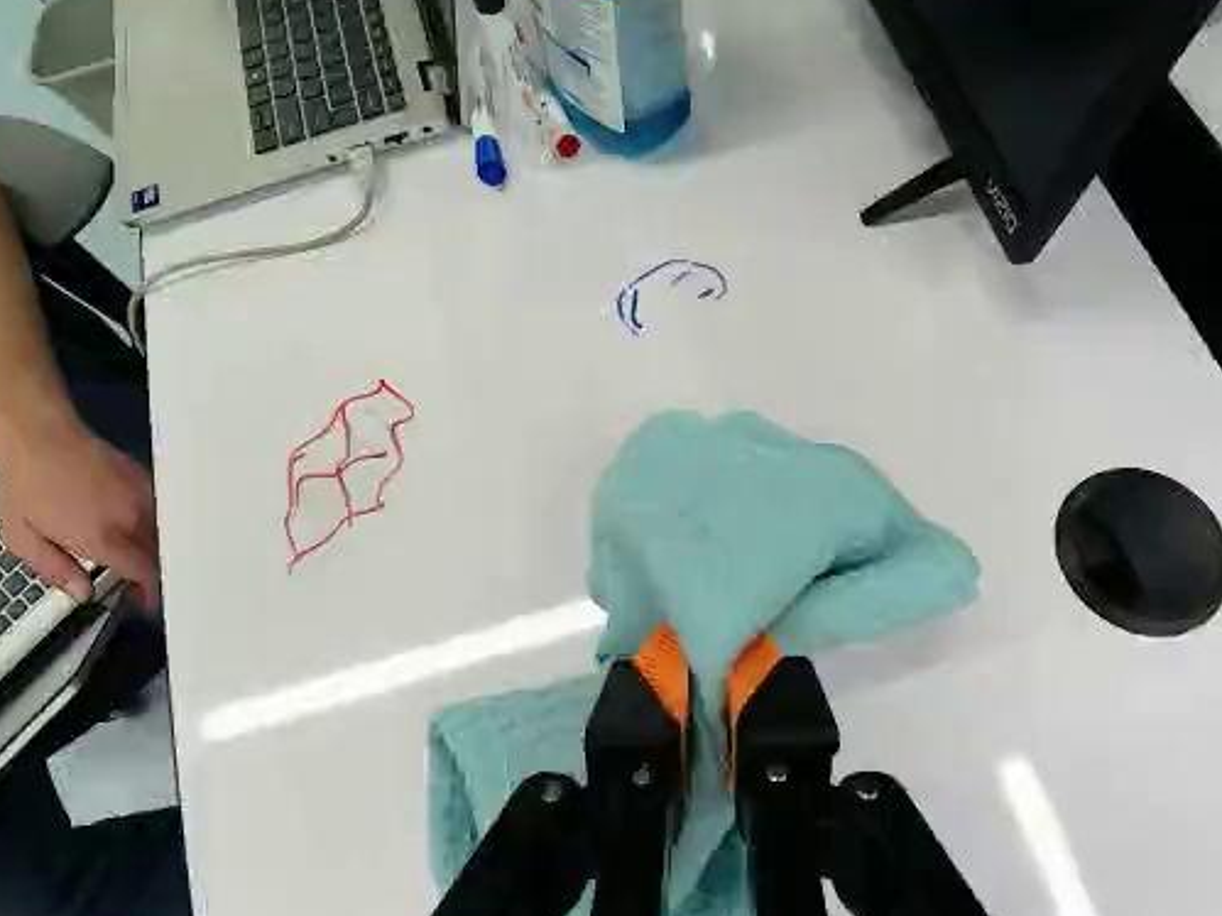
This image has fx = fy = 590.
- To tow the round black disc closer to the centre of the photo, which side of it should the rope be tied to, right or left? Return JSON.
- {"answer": "left"}
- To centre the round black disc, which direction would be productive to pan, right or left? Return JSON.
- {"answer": "right"}
